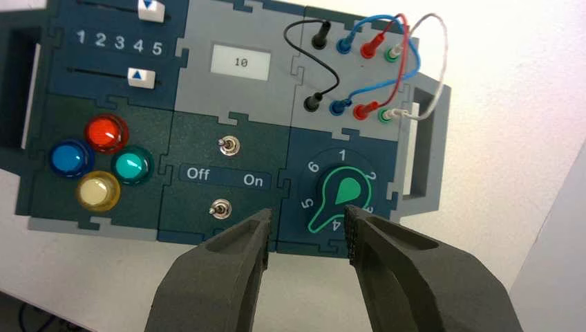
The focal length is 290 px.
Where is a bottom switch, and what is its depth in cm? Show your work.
Pixel: (220, 209)
Opposite edges: (209, 209), (231, 209)
Size in the image = 231 - 209 = 22 px
Real size ~ 1.8 cm
Depth = focal length * real size / size in the image = 290 * 1.8 / 22 = 23.7 cm
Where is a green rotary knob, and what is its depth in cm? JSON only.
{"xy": [342, 193], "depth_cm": 23.5}
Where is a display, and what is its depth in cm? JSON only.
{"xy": [240, 62], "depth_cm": 24.9}
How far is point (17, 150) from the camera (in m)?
0.230
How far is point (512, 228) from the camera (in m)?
0.364
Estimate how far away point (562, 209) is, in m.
0.372
